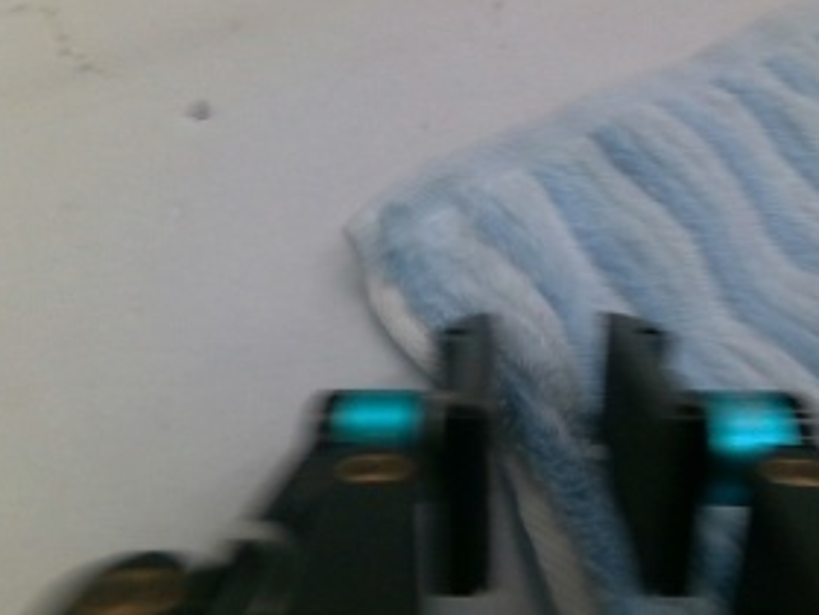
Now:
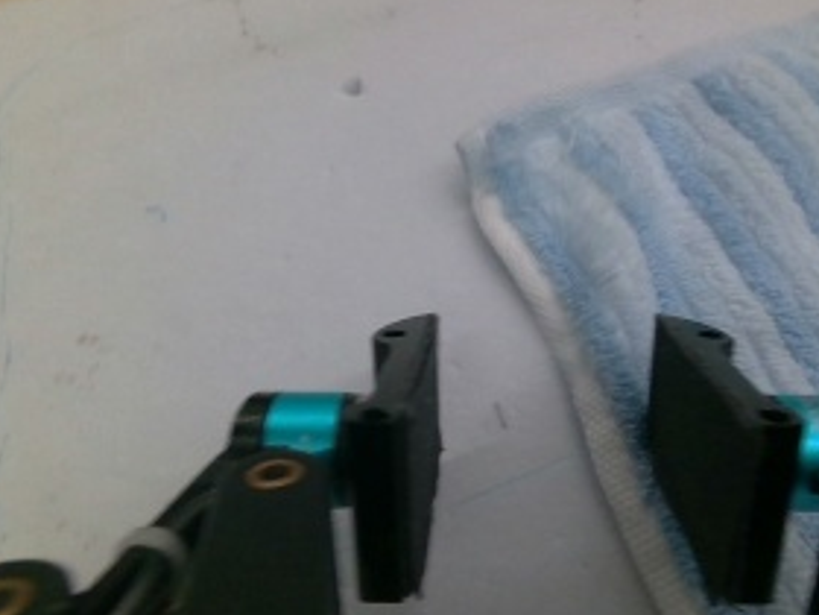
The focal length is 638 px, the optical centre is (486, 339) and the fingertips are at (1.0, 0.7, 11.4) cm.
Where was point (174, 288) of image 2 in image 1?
out of view
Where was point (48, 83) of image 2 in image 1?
out of view
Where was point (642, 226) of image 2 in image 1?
[565, 312]
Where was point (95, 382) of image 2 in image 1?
out of view
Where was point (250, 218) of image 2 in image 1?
[88, 270]
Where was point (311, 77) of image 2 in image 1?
[148, 101]
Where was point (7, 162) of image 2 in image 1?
out of view
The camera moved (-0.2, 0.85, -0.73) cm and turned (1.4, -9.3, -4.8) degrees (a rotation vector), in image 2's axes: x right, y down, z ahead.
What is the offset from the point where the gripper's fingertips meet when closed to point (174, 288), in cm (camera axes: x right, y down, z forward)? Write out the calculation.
Same point in image 1: out of view, so can't triangulate
Estimated depth ≈ 13.8 cm
Right of the camera = (x − centre x) × depth ÷ focal length = (174 − 486) × 13.8 ÷ 638 = -6.7 cm
Down from the camera = (y − centre y) × depth ÷ focal length = (288 − 339) × 13.8 ÷ 638 = -1.1 cm
From the fingertips = (right, down, depth) − fingertips = (-6.7, -1.1, 13.8) − (1.0, 0.7, 11.4) = (-7.7, -1.8, 2.4) cm
Would the fingertips close on that exact spot? no
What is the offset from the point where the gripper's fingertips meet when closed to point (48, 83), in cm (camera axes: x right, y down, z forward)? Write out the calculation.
Same point in image 1: out of view, so can't triangulate
Estimated depth ≈ 18.0 cm
Right of the camera ≈ -12.5 cm
Down from the camera ≈ -7.3 cm
From the fingertips = (right, down, depth) − fingertips = (-12.5, -7.3, 18.0) − (1.0, 0.7, 11.4) = (-13.5, -8.0, 6.6) cm
Would the fingertips close on that exact spot? no
